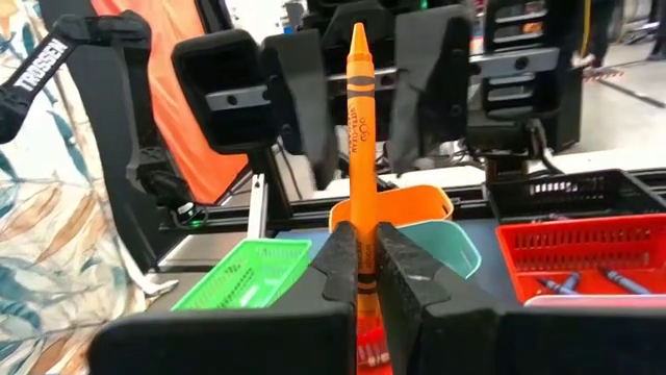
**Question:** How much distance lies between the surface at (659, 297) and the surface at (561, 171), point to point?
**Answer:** About 0.24 meters.

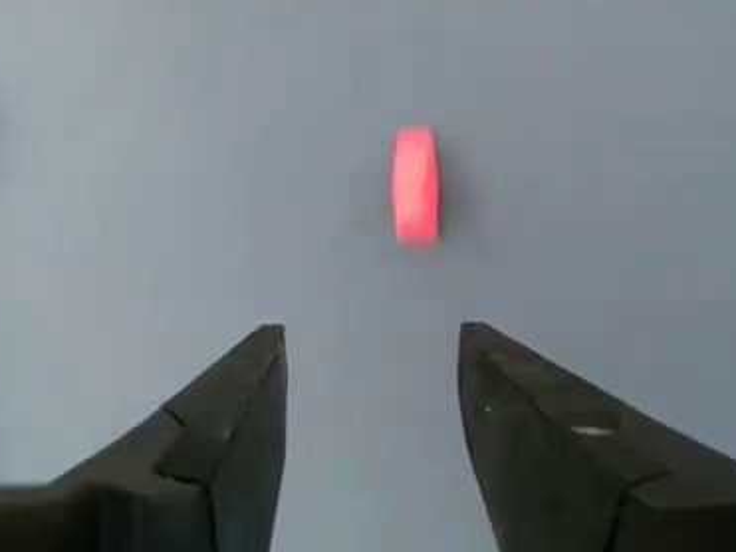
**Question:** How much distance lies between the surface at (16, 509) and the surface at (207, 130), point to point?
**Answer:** About 0.18 meters.

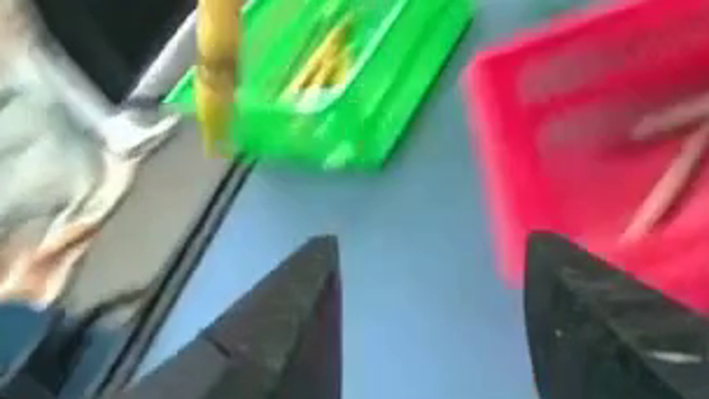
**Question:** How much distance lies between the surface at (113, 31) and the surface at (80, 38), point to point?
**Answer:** About 0.15 meters.

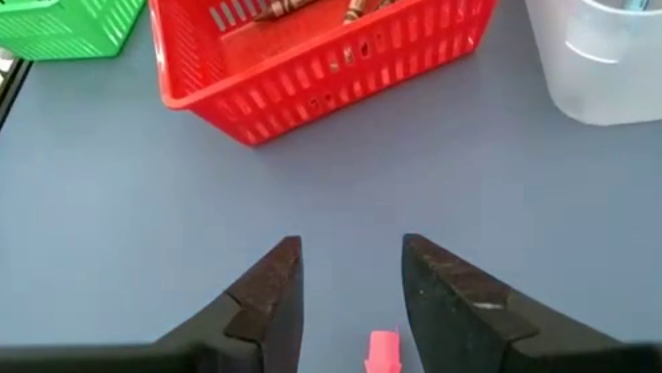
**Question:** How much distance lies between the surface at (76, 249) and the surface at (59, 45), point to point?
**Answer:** About 0.14 meters.

